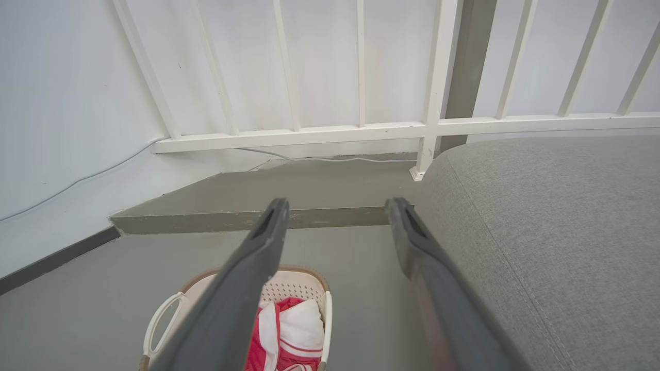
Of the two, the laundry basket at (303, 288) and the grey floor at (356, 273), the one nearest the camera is the laundry basket.
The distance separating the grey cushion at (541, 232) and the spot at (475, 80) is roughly 78.8 centimetres.
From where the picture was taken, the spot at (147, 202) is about 85.6 centimetres away.
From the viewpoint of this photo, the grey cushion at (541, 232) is 26.7 centimetres away.
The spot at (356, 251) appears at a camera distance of 69.1 centimetres.
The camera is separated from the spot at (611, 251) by 22.4 centimetres.
